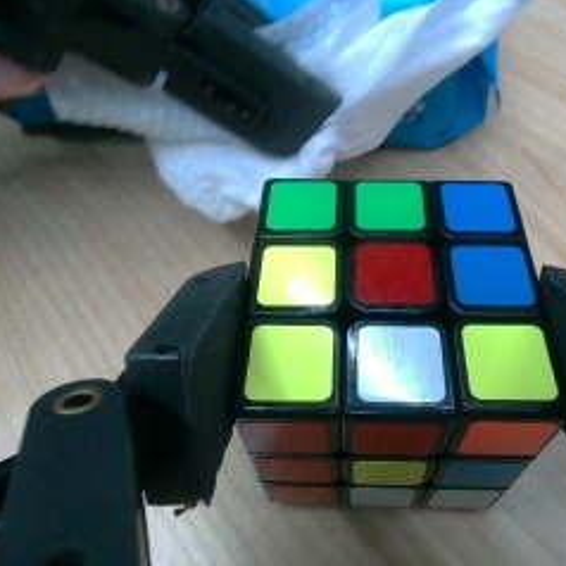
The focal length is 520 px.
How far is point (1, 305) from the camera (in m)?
0.168
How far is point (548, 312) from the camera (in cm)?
8.3
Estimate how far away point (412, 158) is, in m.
0.203
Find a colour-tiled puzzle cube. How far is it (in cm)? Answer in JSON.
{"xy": [400, 412], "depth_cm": 7.3}
